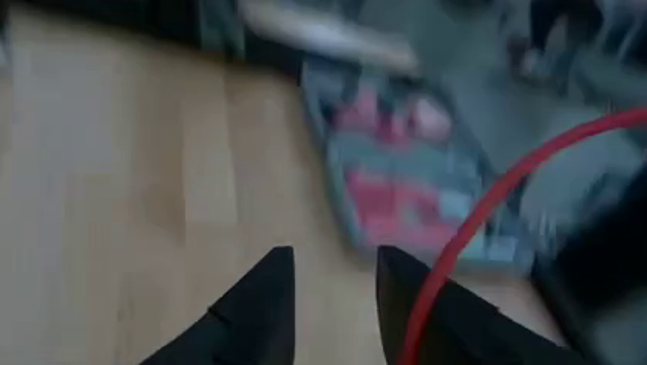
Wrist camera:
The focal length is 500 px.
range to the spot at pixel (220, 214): 38.8cm
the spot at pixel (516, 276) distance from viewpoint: 50.7cm
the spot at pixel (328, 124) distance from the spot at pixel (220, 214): 17.5cm
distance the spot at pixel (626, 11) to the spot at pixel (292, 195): 364.9cm
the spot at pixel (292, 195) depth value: 44.0cm
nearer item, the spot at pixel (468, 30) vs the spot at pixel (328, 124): the spot at pixel (328, 124)
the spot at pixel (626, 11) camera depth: 331.8cm
